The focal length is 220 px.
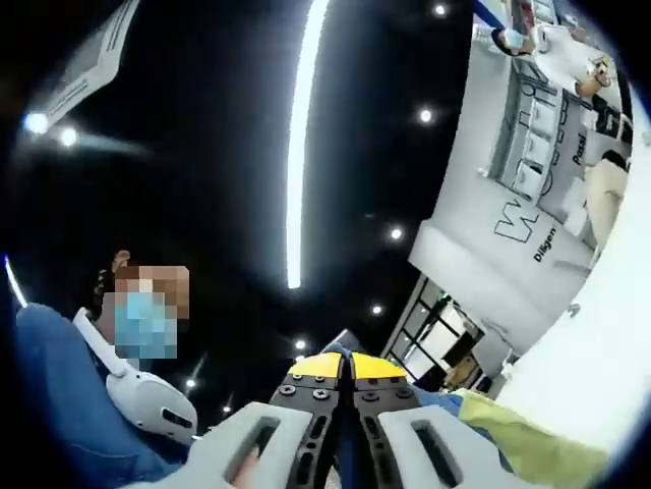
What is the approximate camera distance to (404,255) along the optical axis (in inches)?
135.04

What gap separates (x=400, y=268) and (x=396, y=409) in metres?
3.657

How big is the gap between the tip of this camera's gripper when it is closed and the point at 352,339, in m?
0.844

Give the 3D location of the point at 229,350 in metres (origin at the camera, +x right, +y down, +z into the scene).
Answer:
(-1.679, 1.475, 2.770)

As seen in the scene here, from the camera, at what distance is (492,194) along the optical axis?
82.90 inches

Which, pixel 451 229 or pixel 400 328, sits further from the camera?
pixel 400 328

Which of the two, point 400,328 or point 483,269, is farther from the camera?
point 400,328

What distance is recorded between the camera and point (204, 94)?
3.791ft

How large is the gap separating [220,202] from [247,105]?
934 mm

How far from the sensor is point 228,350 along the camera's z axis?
2755 millimetres

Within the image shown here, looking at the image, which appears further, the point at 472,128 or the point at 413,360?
the point at 413,360

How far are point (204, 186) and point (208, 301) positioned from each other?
1.357 m

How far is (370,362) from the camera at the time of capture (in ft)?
0.312

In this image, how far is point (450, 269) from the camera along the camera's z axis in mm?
2652

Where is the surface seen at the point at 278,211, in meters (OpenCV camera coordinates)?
(-0.613, -0.447, 2.105)

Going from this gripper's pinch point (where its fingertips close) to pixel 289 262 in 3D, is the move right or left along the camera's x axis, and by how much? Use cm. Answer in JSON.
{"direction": "left", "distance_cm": 46.0}

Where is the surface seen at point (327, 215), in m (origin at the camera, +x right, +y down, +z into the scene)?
(-0.127, -0.447, 2.391)

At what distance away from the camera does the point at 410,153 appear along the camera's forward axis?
2.407 m

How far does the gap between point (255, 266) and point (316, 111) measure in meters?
1.763

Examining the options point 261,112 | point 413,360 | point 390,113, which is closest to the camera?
point 261,112

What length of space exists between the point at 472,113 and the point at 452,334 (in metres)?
3.730

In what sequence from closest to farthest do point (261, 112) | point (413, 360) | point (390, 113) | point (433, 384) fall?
point (261, 112), point (390, 113), point (433, 384), point (413, 360)

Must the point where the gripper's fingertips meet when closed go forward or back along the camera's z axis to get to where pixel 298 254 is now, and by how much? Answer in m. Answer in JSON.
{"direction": "forward", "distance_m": 1.801}

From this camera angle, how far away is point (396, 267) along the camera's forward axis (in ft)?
11.468

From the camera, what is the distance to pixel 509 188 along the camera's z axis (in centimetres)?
184.3

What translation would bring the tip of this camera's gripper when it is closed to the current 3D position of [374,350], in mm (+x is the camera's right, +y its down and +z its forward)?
(928, 2406, 4966)

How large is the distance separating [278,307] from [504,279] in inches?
114.96
